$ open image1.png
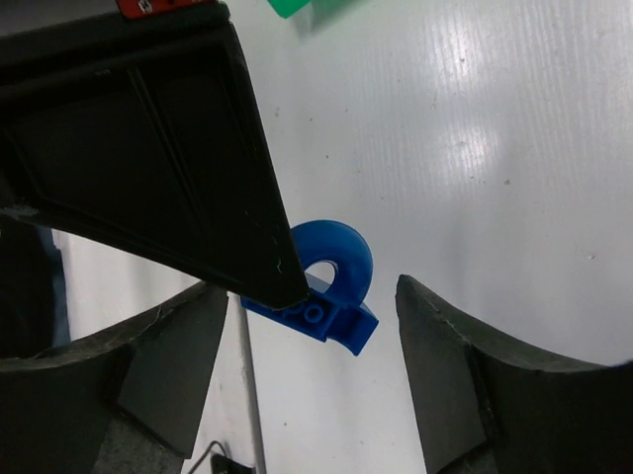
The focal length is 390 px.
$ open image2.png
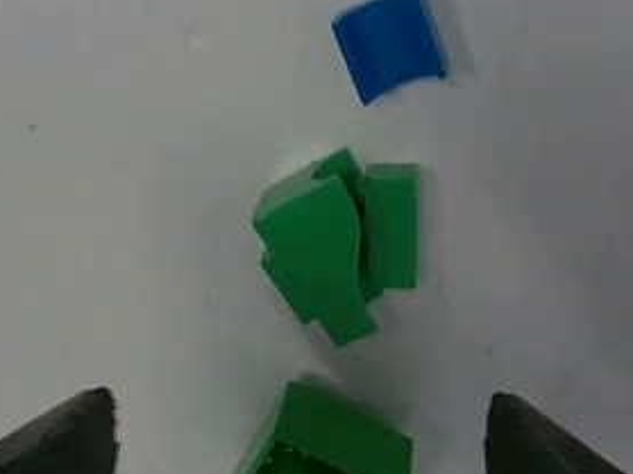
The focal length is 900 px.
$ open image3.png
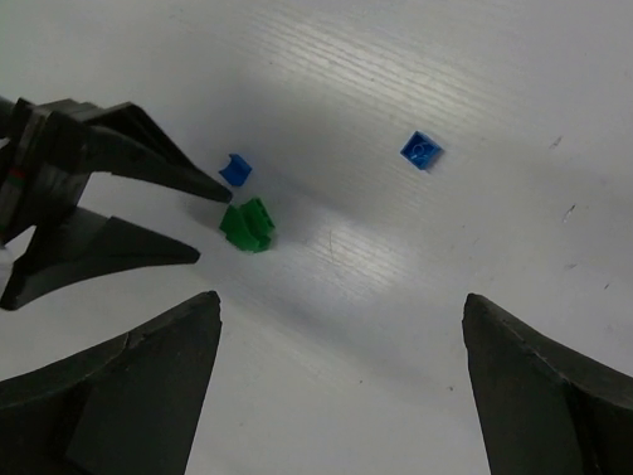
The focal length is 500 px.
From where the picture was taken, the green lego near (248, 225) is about 335 mm away.
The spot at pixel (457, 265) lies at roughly 280 mm from the camera.
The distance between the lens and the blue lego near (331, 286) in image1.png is 134 mm.
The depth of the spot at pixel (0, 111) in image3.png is 240 mm.
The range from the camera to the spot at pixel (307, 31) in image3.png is 311 mm.
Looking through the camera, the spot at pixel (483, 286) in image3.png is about 274 mm away.
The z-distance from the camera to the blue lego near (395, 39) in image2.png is 159 mm.
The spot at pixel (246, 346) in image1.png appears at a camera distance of 429 mm.
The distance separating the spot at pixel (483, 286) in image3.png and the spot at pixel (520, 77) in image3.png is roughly 115 mm.
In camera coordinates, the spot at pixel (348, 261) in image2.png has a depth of 168 mm.
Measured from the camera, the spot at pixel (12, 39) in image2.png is 174 mm away.
